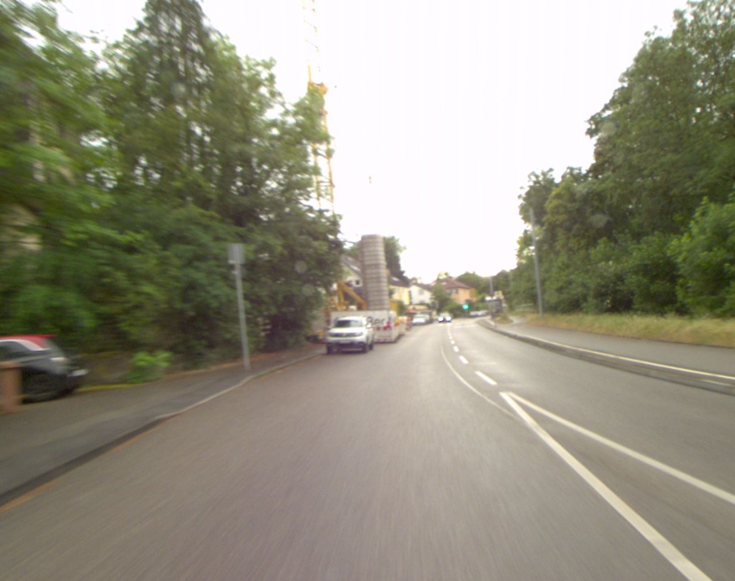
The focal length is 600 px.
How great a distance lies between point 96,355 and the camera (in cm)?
1507

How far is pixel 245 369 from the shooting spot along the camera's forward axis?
19.0 metres

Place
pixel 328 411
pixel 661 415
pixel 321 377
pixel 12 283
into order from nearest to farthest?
pixel 661 415 < pixel 328 411 < pixel 12 283 < pixel 321 377

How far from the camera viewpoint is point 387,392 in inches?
513

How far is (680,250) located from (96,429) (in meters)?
22.1

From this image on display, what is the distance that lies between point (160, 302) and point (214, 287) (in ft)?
7.98

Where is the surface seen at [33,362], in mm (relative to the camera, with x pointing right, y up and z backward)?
(-6966, -1517, -12344)

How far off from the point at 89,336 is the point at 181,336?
10.3ft

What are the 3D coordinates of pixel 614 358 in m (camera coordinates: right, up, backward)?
(6.73, -1.90, -16.27)

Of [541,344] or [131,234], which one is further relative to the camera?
[541,344]

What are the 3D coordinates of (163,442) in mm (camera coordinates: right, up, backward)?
(-2960, -2210, -8520)

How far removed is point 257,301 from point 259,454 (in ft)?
57.6

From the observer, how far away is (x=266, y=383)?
15.6 metres

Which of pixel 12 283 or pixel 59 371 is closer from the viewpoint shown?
pixel 59 371

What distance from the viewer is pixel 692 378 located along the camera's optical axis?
11.7 metres

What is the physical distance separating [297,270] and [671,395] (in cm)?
2138

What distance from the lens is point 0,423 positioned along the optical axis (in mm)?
9886

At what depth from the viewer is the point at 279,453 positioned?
7563 millimetres

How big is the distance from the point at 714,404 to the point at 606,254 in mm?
27389

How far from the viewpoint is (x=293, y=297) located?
2805 cm

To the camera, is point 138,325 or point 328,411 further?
point 138,325

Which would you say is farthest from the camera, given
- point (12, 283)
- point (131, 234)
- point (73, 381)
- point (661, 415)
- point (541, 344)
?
point (541, 344)

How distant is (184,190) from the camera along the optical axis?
20.3 metres
